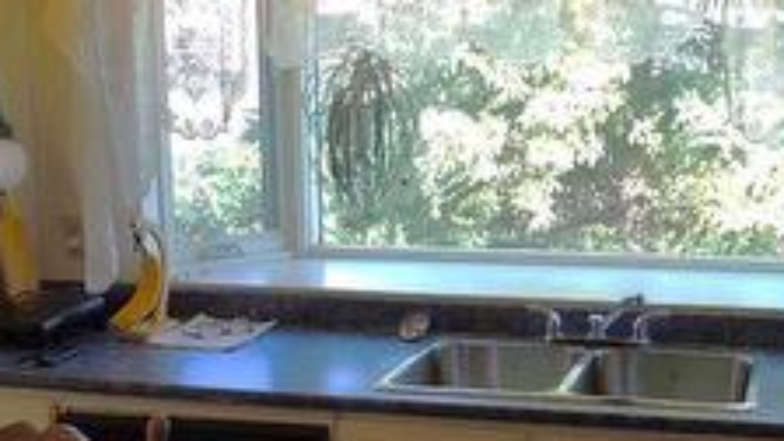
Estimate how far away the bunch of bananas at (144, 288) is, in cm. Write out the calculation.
Opposite edges: (153, 226), (127, 334)
Real span ≈ 25.7 cm
Span in the image = √((153 - 127)² + (334 - 226)²) = 111 px
Focal length ≈ 1260 px
Distance = focal length · real span / span in the image = 1260 · 25.7 / 111 = 291.7 cm
